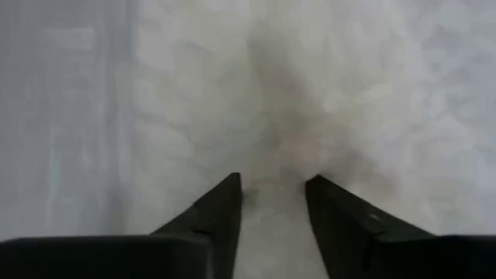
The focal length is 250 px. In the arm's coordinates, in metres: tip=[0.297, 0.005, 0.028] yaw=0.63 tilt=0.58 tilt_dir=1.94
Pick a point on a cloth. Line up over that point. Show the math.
Cloth: pixel (310, 93)
Where the gripper would land: (268, 186)
Gap right in the picture ≈ 0.021 m
Gap up in the picture ≈ 0.046 m
Picture right, in the arm's axes = (cos(yaw), sin(yaw)) = (cos(0.63), sin(0.63)) = (0.808, 0.589)
Picture up, in the arm's axes = (-sin(yaw), cos(yaw)) = (-0.589, 0.808)
Move = gap right * picture right + gap up * picture up = 0.021 * (0.808, 0.589) + 0.046 * (-0.589, 0.808) = (-0.010, 0.050) m
Target = tip + move = (0.297, 0.005) + (-0.010, 0.050) = (0.287, 0.055) m
Distance to move = sqrt((-0.010)^2 + 0.050^2) = 0.051 m
Lined up before the move (within 0.02 m)? 0.051 >= 0.02, so no
